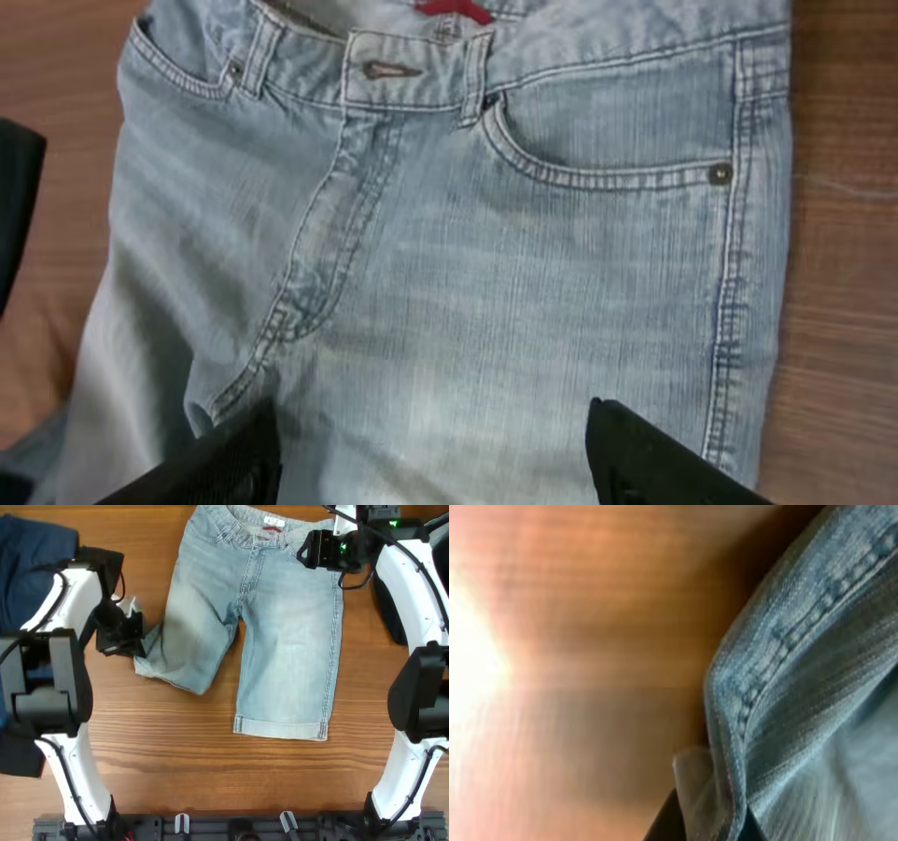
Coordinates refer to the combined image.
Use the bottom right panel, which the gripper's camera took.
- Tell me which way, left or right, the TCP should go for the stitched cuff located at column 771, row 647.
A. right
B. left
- A
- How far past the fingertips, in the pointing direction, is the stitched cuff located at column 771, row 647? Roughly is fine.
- 1 cm
